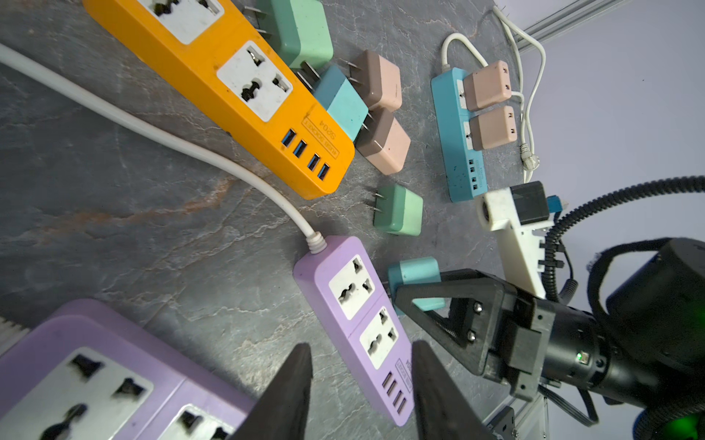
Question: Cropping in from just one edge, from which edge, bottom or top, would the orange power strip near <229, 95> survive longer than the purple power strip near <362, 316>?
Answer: bottom

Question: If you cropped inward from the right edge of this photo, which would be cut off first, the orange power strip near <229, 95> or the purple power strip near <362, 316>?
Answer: the purple power strip

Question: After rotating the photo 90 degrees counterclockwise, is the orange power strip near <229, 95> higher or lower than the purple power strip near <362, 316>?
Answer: lower

